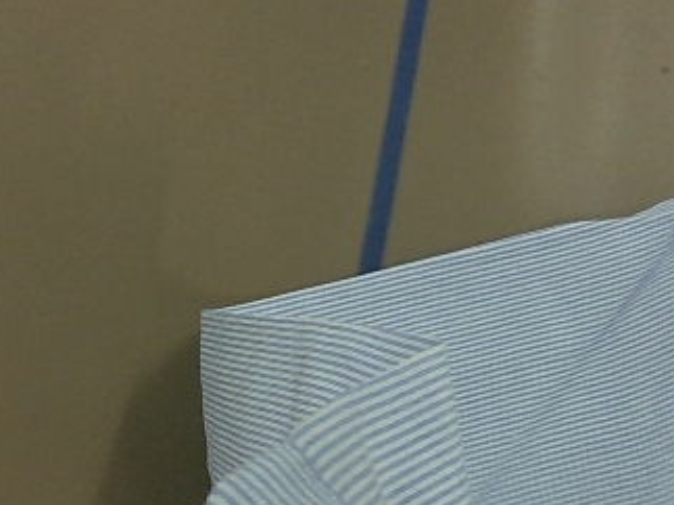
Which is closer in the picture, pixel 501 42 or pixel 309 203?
pixel 309 203

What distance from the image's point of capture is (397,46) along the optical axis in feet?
1.428

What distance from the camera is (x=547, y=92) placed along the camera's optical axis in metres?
0.433

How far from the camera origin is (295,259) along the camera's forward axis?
1.323 ft

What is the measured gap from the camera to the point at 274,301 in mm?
394

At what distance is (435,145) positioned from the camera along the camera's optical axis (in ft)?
1.385

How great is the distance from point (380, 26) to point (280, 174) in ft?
0.274

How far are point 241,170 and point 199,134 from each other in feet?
0.078

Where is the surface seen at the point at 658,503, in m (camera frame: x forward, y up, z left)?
(0.379, -0.101, -0.129)

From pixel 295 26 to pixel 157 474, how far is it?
20.2cm

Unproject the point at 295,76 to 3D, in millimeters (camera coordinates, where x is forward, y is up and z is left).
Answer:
(428, 76, 18)

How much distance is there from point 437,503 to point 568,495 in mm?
171

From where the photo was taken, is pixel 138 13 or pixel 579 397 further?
pixel 138 13

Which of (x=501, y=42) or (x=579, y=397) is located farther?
(x=501, y=42)

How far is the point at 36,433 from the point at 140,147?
0.125m

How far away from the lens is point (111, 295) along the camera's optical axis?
1.294 feet

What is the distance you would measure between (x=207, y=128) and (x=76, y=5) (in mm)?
81

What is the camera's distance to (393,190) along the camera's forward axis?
0.415 metres

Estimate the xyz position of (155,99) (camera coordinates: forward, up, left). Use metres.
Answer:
(0.422, 0.065, 0.077)

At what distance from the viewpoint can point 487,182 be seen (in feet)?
1.373

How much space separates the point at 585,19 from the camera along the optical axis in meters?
0.445
